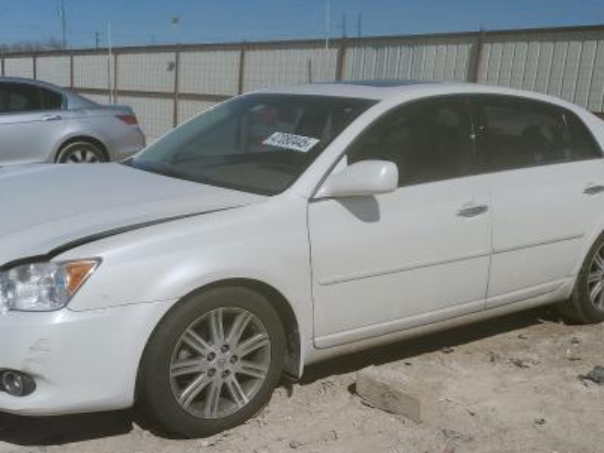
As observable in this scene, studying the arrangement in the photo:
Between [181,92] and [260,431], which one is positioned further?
[181,92]

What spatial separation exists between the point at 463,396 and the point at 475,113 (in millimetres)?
1621

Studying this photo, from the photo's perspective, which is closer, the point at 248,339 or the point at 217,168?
the point at 248,339

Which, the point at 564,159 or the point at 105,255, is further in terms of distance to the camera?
the point at 564,159

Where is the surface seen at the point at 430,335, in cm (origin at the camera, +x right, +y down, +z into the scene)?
(84, 71, 537)

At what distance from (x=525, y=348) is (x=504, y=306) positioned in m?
0.47

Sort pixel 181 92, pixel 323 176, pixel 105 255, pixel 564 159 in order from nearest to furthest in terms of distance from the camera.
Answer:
1. pixel 105 255
2. pixel 323 176
3. pixel 564 159
4. pixel 181 92

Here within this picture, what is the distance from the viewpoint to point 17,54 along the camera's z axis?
968 inches

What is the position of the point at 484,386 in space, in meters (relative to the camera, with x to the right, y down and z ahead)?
(1.02, 0.89, 4.55)

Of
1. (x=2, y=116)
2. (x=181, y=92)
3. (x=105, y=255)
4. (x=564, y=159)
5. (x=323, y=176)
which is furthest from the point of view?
(x=181, y=92)

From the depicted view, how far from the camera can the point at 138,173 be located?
181 inches

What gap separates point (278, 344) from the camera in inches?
154

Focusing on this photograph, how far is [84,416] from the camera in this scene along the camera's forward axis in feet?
13.1

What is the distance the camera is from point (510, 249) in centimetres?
474

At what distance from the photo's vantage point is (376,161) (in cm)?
403

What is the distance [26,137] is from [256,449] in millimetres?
7247

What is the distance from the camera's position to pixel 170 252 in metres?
3.53

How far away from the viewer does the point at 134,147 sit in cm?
1073

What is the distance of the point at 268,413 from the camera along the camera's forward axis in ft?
13.4

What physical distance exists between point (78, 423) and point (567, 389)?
8.61ft

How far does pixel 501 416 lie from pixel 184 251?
1.85 meters

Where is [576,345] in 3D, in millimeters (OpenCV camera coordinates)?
(1775, 773, 5285)

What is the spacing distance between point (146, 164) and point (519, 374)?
2496mm
